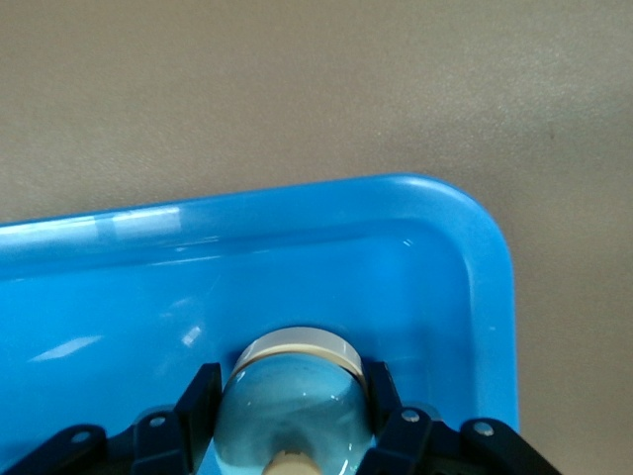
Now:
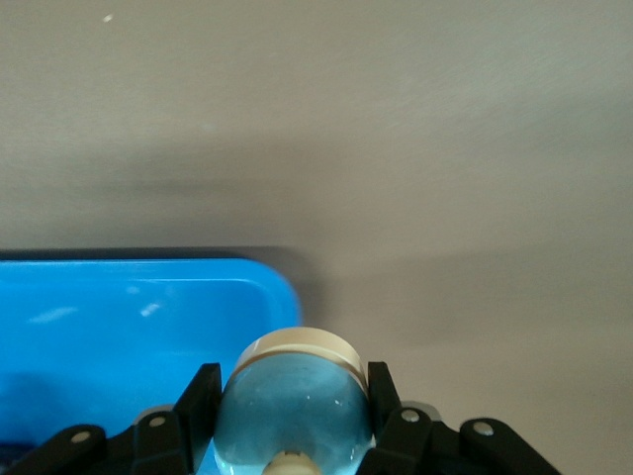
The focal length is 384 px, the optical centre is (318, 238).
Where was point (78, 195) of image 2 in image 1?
[88, 121]
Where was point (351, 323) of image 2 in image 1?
[566, 301]
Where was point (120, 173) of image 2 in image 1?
[156, 74]
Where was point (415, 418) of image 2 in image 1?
on the gripper
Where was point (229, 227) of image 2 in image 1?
[347, 147]
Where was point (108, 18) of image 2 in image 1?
out of view
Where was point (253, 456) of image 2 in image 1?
moved
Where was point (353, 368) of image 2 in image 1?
moved
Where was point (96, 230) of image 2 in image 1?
[119, 179]
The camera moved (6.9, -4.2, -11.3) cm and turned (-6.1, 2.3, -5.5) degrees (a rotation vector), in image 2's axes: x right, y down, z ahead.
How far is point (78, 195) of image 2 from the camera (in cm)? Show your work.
Match in image 1: (88, 121)
Lens distortion: small
With the camera's turn undone = (88, 121) rotated by (6.1, -2.3, 5.5) degrees = (71, 47)
Shift in y = 47 - 195 = -148 px
Pixels from centre = 47 - 238 = -191 px
Depth = (focal length * move down - pixels from centre * move ahead) / shift = (384 * (-4.2) - (-191) * (-11.3)) / (-148) = (-1612.8 - 2158.3) / (-148) = -3771.1 / (-148) = 25.5 cm
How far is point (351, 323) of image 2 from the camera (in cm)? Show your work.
Match in image 1: (566, 301)
Lens distortion: small
With the camera's turn undone = (566, 301) rotated by (6.1, -2.3, 5.5) degrees = (536, 280)
Shift in x = 536 - 351 = 185 px
Pixels from centre = 536 - 318 = 218 px
Depth = (focal length * move right - pixels from centre * move ahead) / shift = (384 * 6.9 - 218 * (-11.3)) / 185 = (2649.6 - (-2463.4)) / 185 = 5113 / 185 = 27.6 cm
